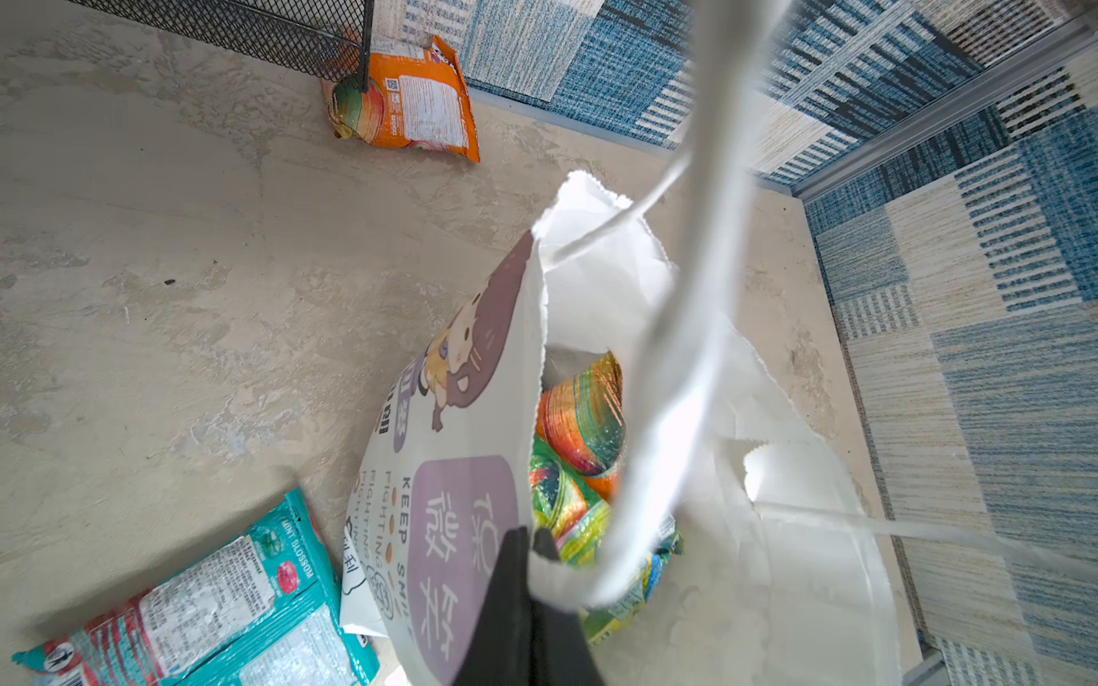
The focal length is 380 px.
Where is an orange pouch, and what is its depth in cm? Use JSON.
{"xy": [413, 110], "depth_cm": 37.9}
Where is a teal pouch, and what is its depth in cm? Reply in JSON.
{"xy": [238, 622], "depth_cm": 24.3}
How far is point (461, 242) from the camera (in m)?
0.40
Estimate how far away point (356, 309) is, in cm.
34.3
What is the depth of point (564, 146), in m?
0.50
